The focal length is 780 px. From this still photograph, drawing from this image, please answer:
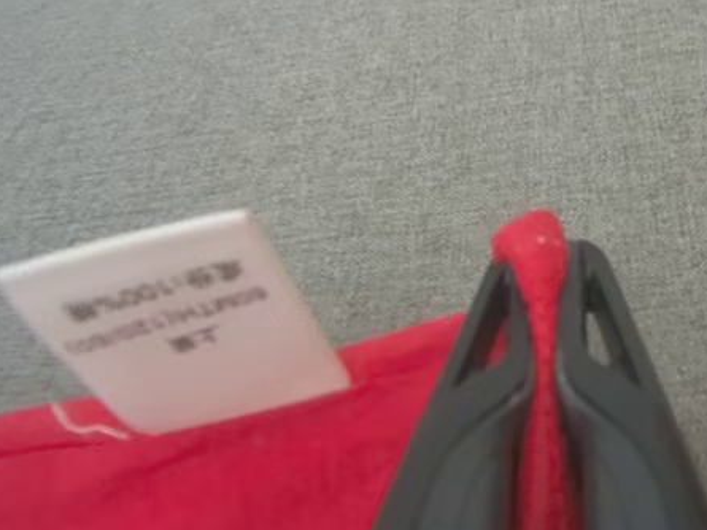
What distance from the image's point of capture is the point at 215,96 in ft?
0.554

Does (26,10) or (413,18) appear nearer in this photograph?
(413,18)

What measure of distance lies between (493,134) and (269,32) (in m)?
0.064

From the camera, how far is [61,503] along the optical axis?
0.400ft

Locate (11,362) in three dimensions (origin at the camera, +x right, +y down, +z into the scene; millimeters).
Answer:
(-52, 15, 143)

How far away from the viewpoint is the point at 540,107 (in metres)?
0.142

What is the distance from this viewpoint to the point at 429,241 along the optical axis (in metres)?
0.132

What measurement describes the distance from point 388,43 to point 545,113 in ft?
0.137

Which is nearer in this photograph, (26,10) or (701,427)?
(701,427)

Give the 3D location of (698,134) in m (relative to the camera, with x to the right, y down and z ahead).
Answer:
(0.060, -0.023, 0.128)

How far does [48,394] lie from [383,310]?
5.2 centimetres

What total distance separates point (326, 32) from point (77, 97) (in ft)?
0.174

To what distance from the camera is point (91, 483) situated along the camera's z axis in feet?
0.400

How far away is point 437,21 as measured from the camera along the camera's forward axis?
167 mm

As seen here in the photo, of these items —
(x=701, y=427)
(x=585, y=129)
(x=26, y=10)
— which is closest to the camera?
(x=701, y=427)

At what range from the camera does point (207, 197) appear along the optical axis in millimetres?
153

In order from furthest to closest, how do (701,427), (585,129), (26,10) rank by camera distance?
(26,10) > (585,129) > (701,427)

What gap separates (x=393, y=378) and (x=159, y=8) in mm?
124

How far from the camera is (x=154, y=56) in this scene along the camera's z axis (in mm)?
185

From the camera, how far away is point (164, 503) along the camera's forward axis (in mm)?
118

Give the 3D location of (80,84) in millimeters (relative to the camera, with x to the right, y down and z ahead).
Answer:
(-57, -39, 185)

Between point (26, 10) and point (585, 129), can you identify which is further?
point (26, 10)

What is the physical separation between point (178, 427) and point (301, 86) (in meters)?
0.075
